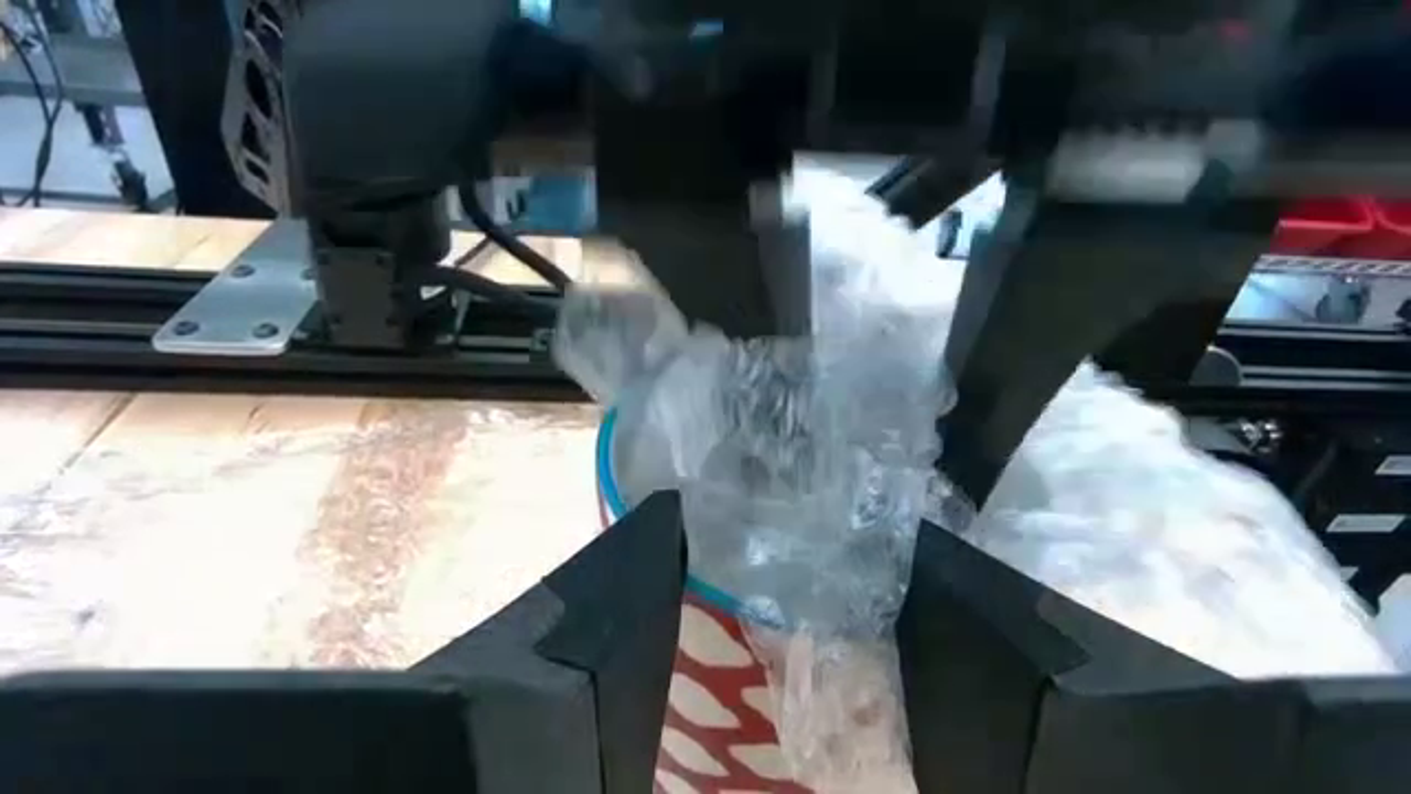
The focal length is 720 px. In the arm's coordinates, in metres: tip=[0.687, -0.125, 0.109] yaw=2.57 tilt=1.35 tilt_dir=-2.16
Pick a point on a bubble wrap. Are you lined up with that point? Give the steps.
Bubble wrap: at (816, 473)
Spot straight below the gripper: (777, 528)
Gap right in the image ≈ 0.005 m
Gap up in the image ≈ 0.002 m
Image right, in the arm's axes = (cos(yaw), sin(yaw)) = (cos(2.57), sin(2.57)) = (-0.841, 0.541)
Image up, in the arm's axes = (-sin(yaw), cos(yaw)) = (-0.541, -0.841)
Move = gap right × image right + gap up × image up = 0.005 × (-0.841, 0.541) + 0.002 × (-0.541, -0.841) = (-0.005, 0.001) m
New position = tip + move = (0.687, -0.125) + (-0.005, 0.001) = (0.682, -0.124) m
Distance to move = √((-0.005)² + 0.001²) = 0.005 m
Lined up (within 0.02 m)? 0.005 < 0.02, so yes
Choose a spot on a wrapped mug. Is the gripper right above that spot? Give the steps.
Wrapped mug: at (717, 664)
Spot straight below the gripper: (777, 528)
Gap right in the image ≈ -0.007 m
Gap up in the image ≈ -0.013 m
Image right, in the arm's axes = (cos(yaw), sin(yaw)) = (cos(2.57), sin(2.57)) = (-0.841, 0.541)
Image up, in the arm's axes = (-sin(yaw), cos(yaw)) = (-0.541, -0.841)
Move = gap right × image right + gap up × image up = -0.007 × (-0.841, 0.541) + (-0.013) × (-0.541, -0.841) = (0.013, 0.007) m
New position = tip + move = (0.687, -0.125) + (0.013, 0.007) = (0.700, -0.118) m
Distance to move = √(0.013² + 0.007²) = 0.015 m
Lined up (within 0.02 m)? 0.015 < 0.02, so yes
